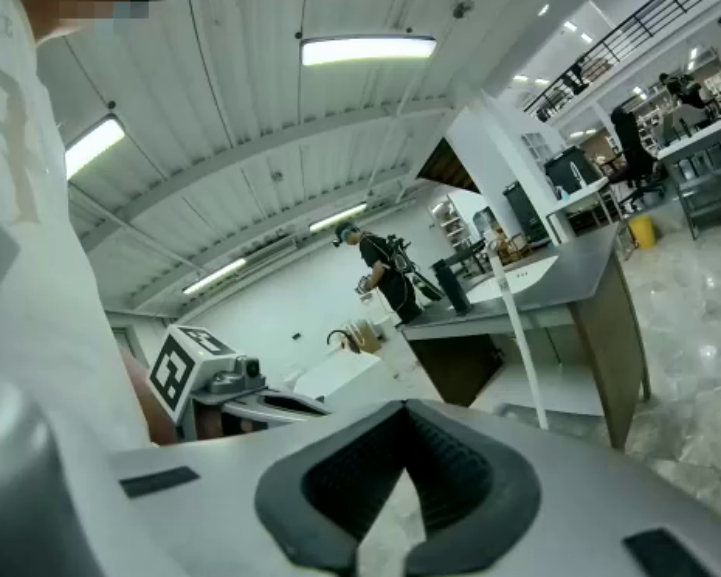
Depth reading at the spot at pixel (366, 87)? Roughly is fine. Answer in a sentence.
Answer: I'd estimate 2.0 m.
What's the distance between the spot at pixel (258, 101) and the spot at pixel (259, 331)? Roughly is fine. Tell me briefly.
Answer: About 3.8 m.
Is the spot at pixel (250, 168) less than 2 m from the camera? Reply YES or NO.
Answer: NO
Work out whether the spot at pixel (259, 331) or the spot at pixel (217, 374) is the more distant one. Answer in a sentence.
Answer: The spot at pixel (259, 331) is the more distant one.
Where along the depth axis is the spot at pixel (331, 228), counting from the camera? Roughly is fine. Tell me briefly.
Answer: Close to 4.8 m.
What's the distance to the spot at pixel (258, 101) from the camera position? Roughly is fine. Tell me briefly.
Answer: Estimated at 1.7 m.
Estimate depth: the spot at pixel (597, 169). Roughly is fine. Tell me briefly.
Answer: Close to 1.8 m.
